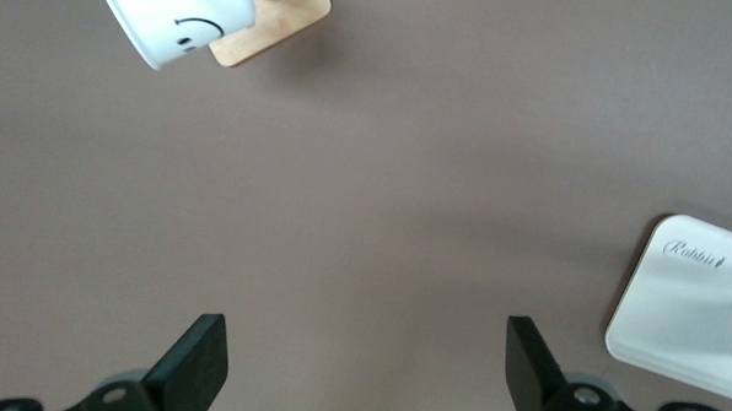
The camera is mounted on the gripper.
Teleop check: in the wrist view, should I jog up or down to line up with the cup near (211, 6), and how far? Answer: up by 6.1 inches
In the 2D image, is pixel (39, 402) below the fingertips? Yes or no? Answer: yes
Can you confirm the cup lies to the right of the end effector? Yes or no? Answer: no
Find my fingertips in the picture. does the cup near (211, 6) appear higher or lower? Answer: higher
